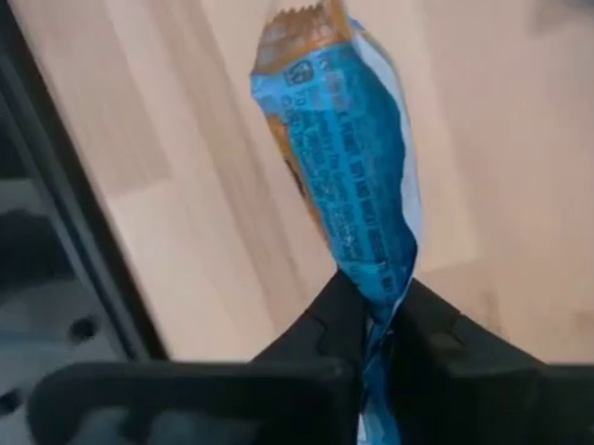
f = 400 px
the spot at pixel <504, 225>–the bright blue granola bar located at <350, 147> distance (inches)	6
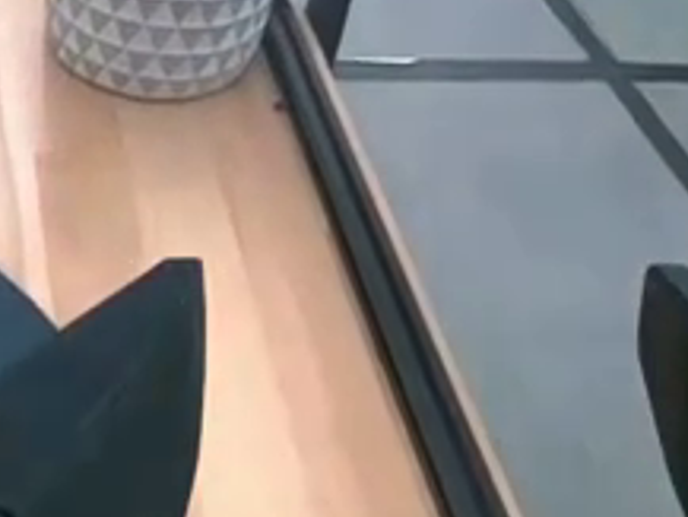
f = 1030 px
the spot at pixel <683, 302>–the spot at pixel <496, 359> distance (inches)	64
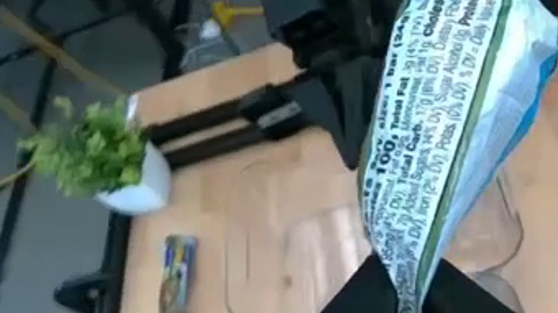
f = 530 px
the spot at pixel <460, 184>–the spot at pixel <209, 299> distance (inches)	22
